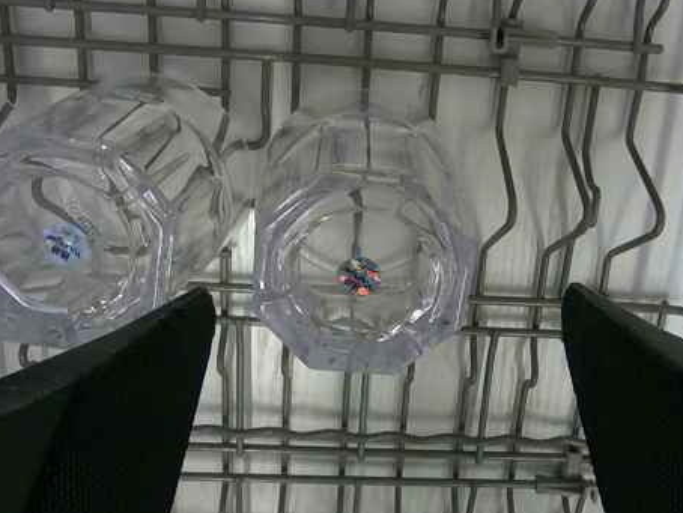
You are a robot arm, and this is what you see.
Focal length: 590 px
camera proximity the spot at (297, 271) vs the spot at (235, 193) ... spot at (297, 271)
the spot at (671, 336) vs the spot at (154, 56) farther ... spot at (154, 56)
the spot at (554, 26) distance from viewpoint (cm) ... 23.1
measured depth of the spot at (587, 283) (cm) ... 26.6
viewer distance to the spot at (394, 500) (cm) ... 30.5
